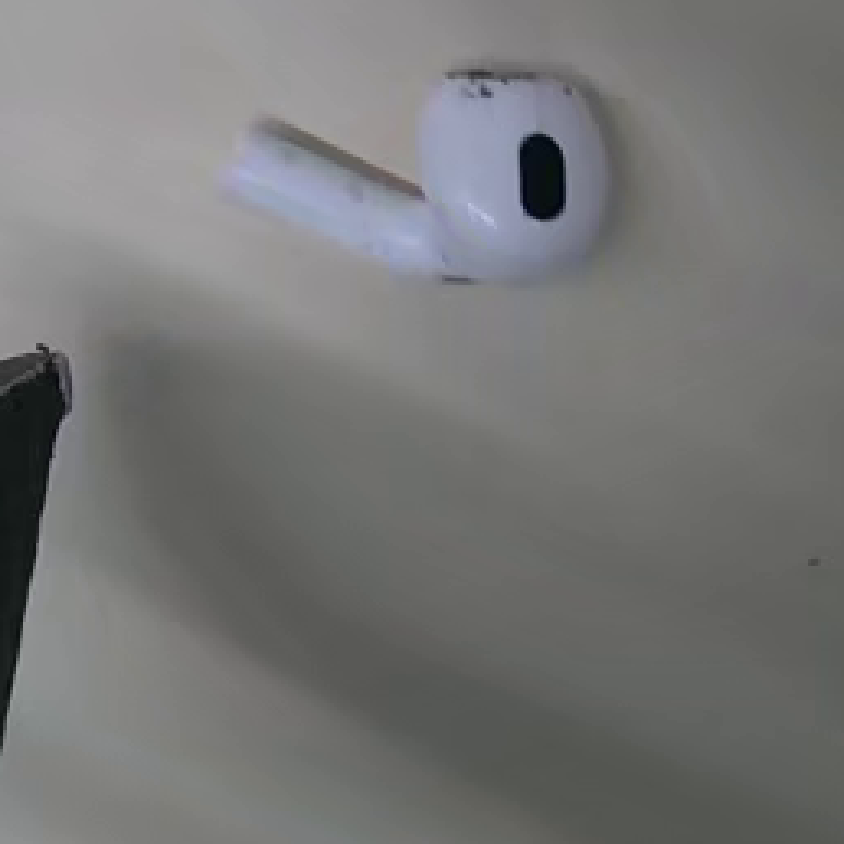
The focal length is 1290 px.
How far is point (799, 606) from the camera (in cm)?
10.8
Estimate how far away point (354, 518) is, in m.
0.111
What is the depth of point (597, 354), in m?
0.106
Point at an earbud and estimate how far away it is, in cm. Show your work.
Location: (508, 207)
Edge pixels: (227, 175), (610, 175)
Size in pixels = 610 - 227 = 383 px
True size ≈ 3.1 cm
Distance = focal length · true size / size in pixels = 1290 · 3.1 / 383 = 10.4 cm
